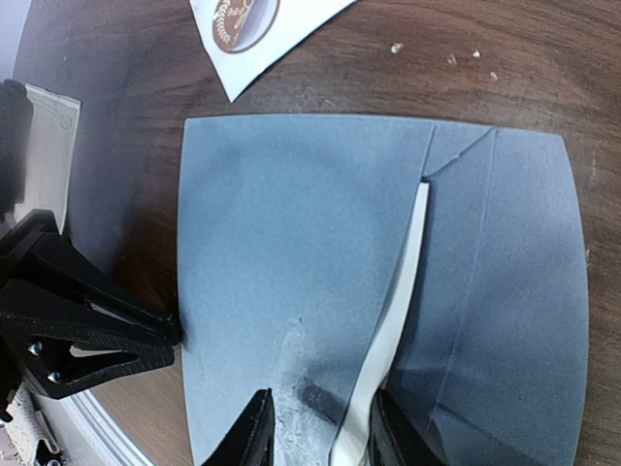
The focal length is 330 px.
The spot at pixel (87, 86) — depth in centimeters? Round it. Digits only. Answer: 17
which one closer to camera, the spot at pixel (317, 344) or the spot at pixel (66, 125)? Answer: spot at pixel (317, 344)
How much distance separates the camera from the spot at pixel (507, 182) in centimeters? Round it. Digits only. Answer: 7
